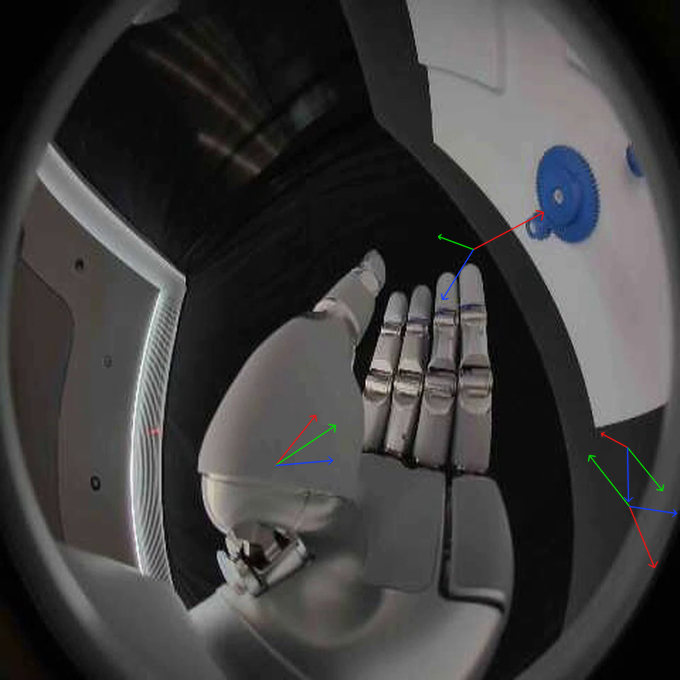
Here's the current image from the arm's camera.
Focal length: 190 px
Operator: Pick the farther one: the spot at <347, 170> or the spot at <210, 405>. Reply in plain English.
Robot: It would be the spot at <347, 170>.
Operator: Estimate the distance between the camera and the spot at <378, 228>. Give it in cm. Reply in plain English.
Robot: That's 72.4cm.
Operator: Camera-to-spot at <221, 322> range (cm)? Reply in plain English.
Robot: Around 92.8cm.
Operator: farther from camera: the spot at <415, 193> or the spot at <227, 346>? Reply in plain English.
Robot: The farther one is the spot at <227, 346>.
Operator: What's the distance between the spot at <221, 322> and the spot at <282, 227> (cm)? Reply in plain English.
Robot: Around 53.5cm, point to point.
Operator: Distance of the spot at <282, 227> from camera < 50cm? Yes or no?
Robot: no
